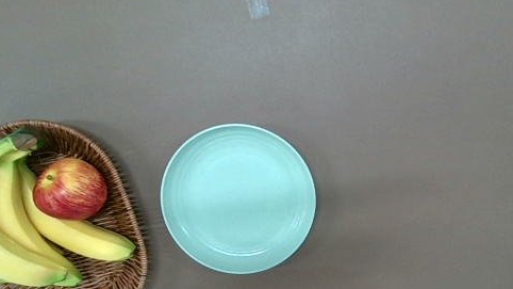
To get the red apple centred in the shot as soon as possible, should the camera turn left or right?
left
Pushing it away from the image centre, which direction does the red apple go: right or left?
left
Would a sleeve tailored to the plate at (237, 187) be too loose on the red apple?
yes
